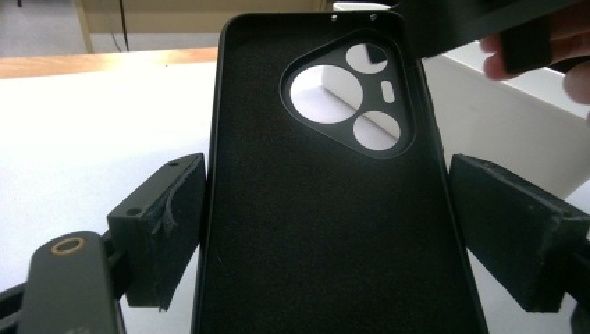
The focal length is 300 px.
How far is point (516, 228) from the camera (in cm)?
6.7
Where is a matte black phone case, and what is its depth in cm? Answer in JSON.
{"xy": [334, 258], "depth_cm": 8.5}
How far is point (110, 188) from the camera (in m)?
0.204
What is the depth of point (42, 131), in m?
0.236
